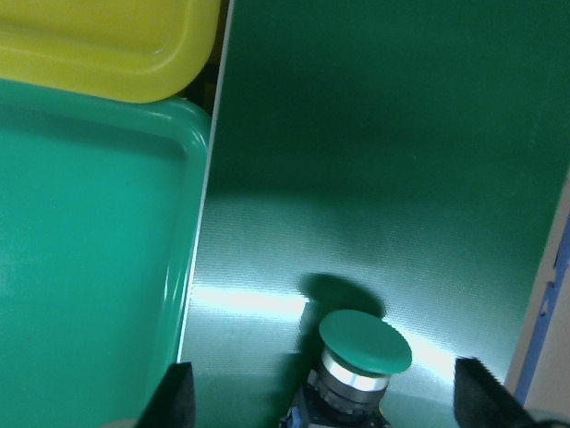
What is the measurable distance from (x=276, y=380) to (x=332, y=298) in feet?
0.147

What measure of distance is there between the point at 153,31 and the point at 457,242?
0.178m

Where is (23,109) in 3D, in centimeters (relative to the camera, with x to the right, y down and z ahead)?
(-13.3, -5.3, 21.9)

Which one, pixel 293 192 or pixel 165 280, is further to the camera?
pixel 165 280

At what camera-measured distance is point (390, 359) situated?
16.6 centimetres

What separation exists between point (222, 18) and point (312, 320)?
0.475 feet

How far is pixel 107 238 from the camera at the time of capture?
23.8 centimetres

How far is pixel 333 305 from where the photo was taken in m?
0.185

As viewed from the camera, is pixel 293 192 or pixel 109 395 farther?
pixel 109 395

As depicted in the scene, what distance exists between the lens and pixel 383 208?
17.8 centimetres

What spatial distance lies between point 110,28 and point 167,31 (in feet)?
0.092

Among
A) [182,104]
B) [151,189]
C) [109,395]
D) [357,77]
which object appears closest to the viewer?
[357,77]

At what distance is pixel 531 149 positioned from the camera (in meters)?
0.177

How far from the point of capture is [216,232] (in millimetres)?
174

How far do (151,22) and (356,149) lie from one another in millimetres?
127

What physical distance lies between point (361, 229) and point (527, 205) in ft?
0.238

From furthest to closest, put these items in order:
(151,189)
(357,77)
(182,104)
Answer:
1. (151,189)
2. (182,104)
3. (357,77)

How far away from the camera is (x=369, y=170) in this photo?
0.573 feet

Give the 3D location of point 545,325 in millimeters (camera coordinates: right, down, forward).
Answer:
(173, 74, 282)

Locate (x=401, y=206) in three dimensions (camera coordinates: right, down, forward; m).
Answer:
(0.049, -0.003, 0.179)

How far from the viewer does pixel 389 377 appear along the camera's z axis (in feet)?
0.567

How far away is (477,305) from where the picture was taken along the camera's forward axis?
190mm

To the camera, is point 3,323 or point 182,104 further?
point 3,323
